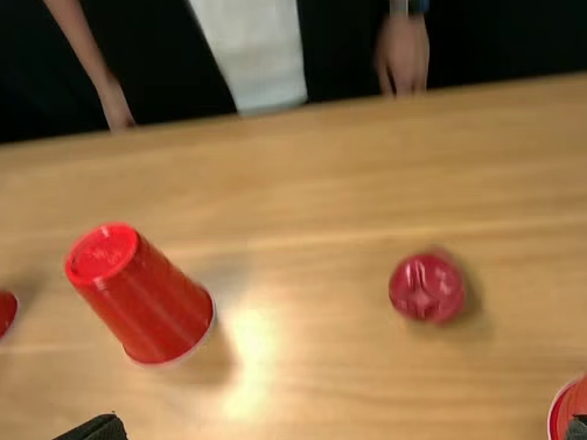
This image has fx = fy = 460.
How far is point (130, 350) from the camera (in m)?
0.415
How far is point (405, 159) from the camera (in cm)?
52.2
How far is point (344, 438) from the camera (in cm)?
35.4
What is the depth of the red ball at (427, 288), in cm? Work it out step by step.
Physical size ≈ 6.1 cm
Edges: (389, 288), (465, 288)
Size in pixels = 465 - 389 = 76 px
Depth = focal length * physical size / size in pixels = 460 * 6.1 / 76 = 36.9 cm
